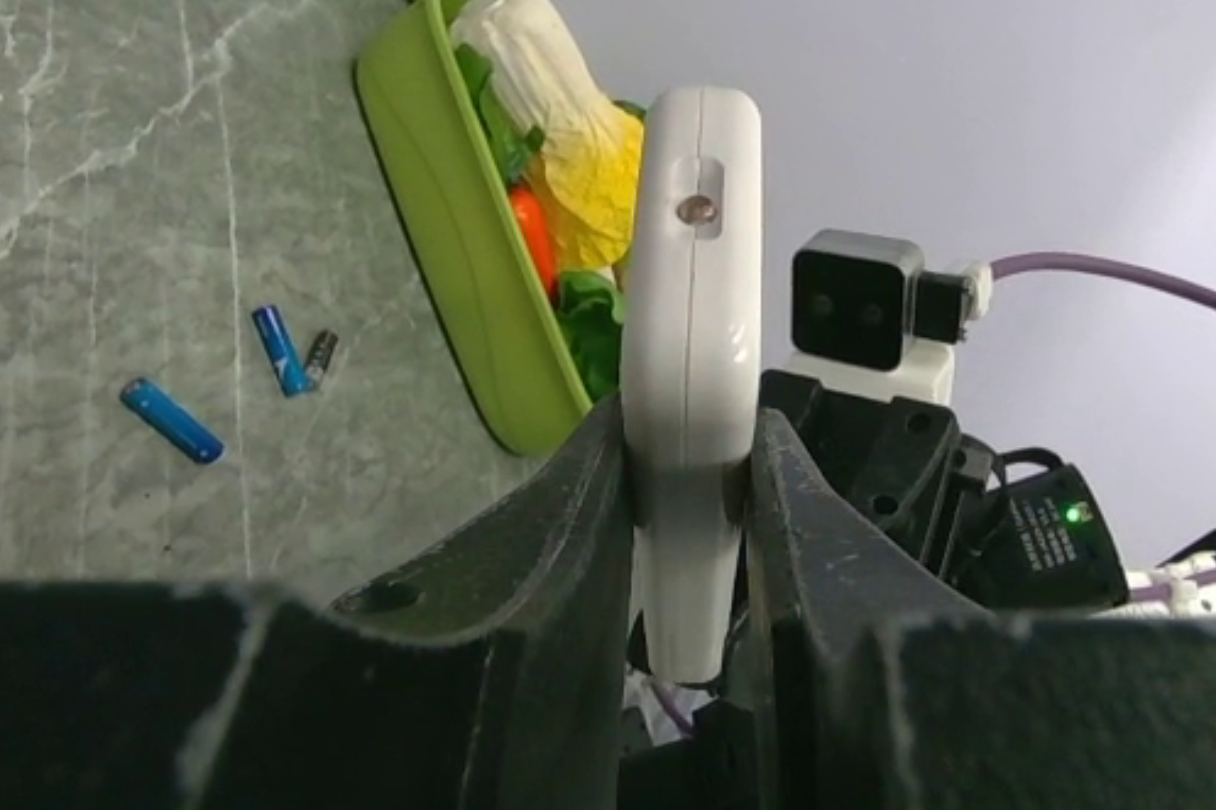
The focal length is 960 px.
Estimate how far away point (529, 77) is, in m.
0.614
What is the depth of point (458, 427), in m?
0.604
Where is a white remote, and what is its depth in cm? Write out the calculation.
Position in the image: (696, 280)
Endpoints: (621, 384), (756, 387)
Size in the image = sqrt((756 - 621)**2 + (387 - 384)**2) = 135 px
Actual size ~ 1.6 cm
Distance from the camera = focal length * actual size / size in the image = 960 * 1.6 / 135 = 11.4 cm
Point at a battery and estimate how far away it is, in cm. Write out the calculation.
Position in the image: (270, 324)
Endpoints: (261, 309), (300, 393)
Size in the image = sqrt((300 - 261)**2 + (393 - 309)**2) = 93 px
Actual size ~ 4.3 cm
Distance from the camera = focal length * actual size / size in the image = 960 * 4.3 / 93 = 44.4 cm
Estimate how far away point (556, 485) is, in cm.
10.4
